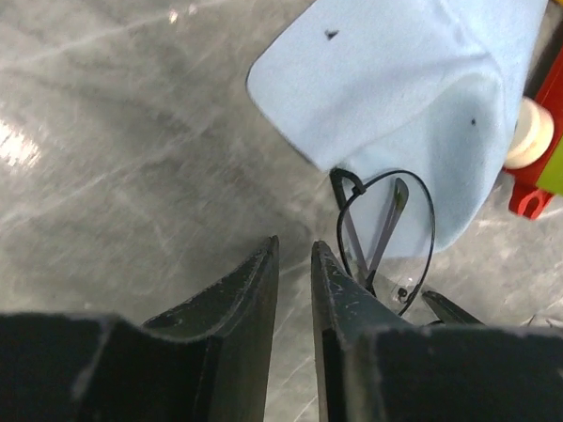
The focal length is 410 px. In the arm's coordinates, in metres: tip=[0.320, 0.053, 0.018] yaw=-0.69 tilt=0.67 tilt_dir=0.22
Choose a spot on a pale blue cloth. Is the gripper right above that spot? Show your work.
Pale blue cloth: pixel (396, 64)
Spot straight below the gripper: (286, 237)
Error right in the image ≈ 0.037 m
Error up in the image ≈ 0.063 m
Image right, in the arm's axes = (cos(yaw), sin(yaw)) = (cos(-0.69), sin(-0.69)) = (0.771, -0.637)
Image up, in the arm's axes = (-sin(yaw), cos(yaw)) = (0.637, 0.771)
Move = error right × image right + error up × image up = 0.037 × (0.771, -0.637) + 0.063 × (0.637, 0.771) = (0.069, 0.025) m
Goal = tip + move = (0.320, 0.053) + (0.069, 0.025) = (0.389, 0.078) m
Distance to move = √(0.069² + 0.025²) = 0.073 m
Lined up (within 0.02 m)? 0.073 ≥ 0.02, so no
